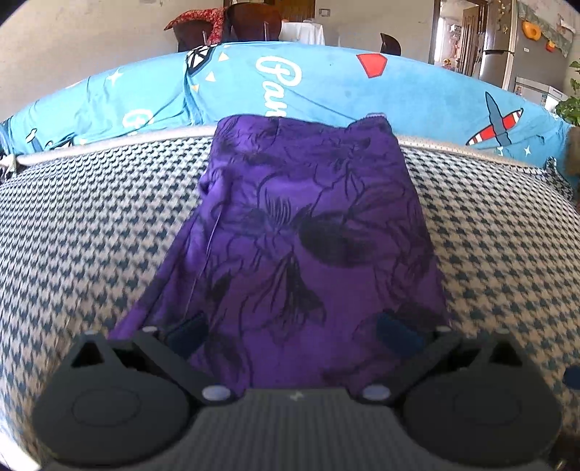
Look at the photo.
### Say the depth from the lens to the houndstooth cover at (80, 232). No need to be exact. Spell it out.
twenty-five centimetres

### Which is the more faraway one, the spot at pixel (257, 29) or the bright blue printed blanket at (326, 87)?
the spot at pixel (257, 29)

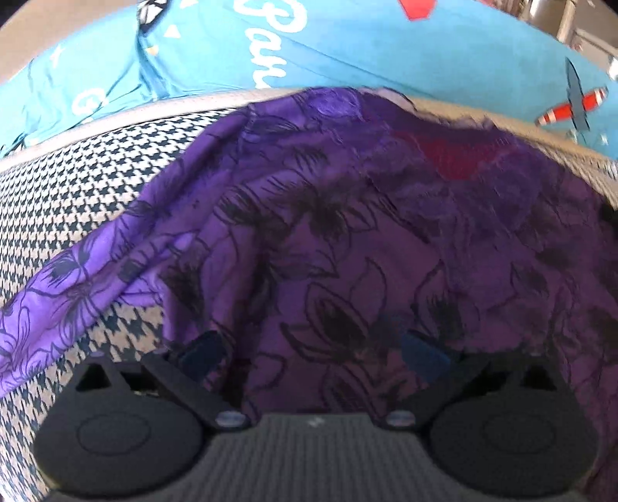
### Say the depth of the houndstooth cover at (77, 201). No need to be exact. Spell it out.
twenty-three centimetres

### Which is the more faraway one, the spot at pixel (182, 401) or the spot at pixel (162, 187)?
the spot at pixel (162, 187)

